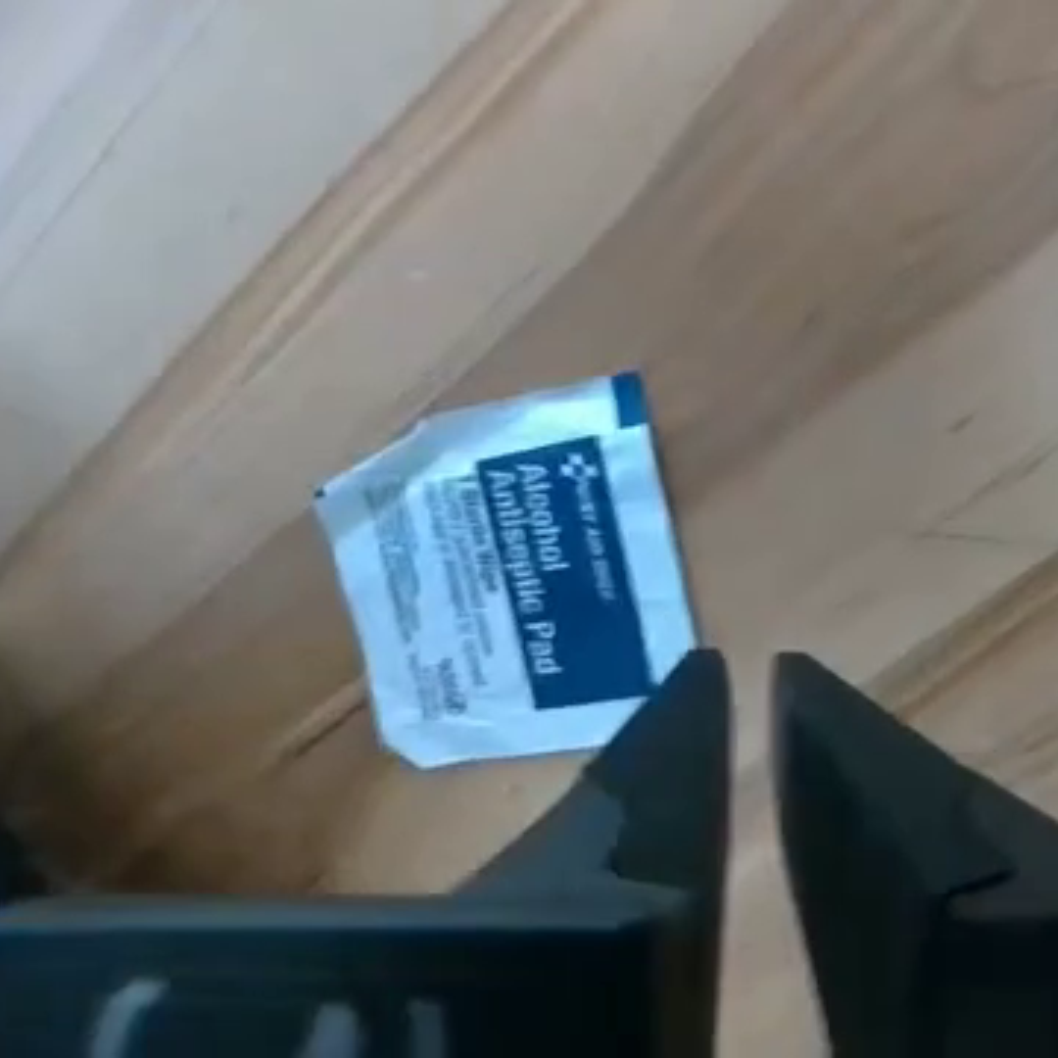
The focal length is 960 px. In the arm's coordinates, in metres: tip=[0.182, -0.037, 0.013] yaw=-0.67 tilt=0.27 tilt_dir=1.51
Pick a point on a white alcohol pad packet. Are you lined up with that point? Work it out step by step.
White alcohol pad packet: pixel (498, 524)
Where the gripper would land: (770, 661)
Gap right in the image ≈ -0.038 m
Gap up in the image ≈ 0.019 m
Image right, in the arm's axes = (cos(yaw), sin(yaw)) = (cos(-0.67), sin(-0.67)) = (0.784, -0.621)
Image up, in the arm's axes = (-sin(yaw), cos(yaw)) = (0.621, 0.784)
Move = gap right × image right + gap up × image up = -0.038 × (0.784, -0.621) + 0.019 × (0.621, 0.784) = (-0.018, 0.038) m
New position = tip + move = (0.182, -0.037) + (-0.018, 0.038) = (0.164, 0.001) m
Distance to move = √((-0.018)² + 0.038²) = 0.042 m
Lined up (within 0.02 m)? 0.042 ≥ 0.02, so no
